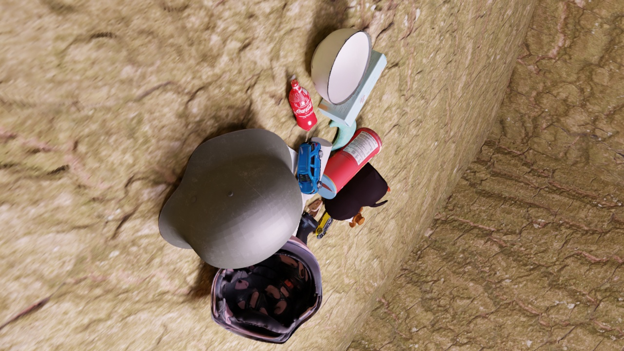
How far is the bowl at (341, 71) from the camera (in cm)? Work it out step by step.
Edge pixels: (339, 29), (339, 104)
Real span parallel to the image plane ≈ 15.1 cm
Apparent span = 104 - 29 = 75 px
Focal length ≈ 450 px
Depth = focal length * real span / apparent span = 450 * 15.1 / 75 = 90.6 cm
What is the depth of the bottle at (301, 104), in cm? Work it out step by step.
Edge pixels: (291, 78), (310, 129)
Real span parallel to the image plane ≈ 10.9 cm
Apparent span = sqrt((310 - 291)^2 + (129 - 78)^2) = 54 px
Depth = focal length * real span / apparent span = 450 * 10.9 / 54 = 90.8 cm
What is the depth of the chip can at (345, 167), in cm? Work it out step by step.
Edge pixels: (376, 133), (317, 193)
Real span parallel to the image plane ≈ 22.1 cm
Apparent span = sqrt((376 - 317)^2 + (193 - 133)^2) = 84 px
Depth = focal length * real span / apparent span = 450 * 22.1 / 84 = 118.4 cm
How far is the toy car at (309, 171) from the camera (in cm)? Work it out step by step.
Edge pixels: (311, 140), (306, 194)
Real span parallel to the image plane ≈ 12.0 cm
Apparent span = sqrt((311 - 306)^2 + (194 - 140)^2) = 54 px
Depth = focal length * real span / apparent span = 450 * 12.0 / 54 = 100.0 cm
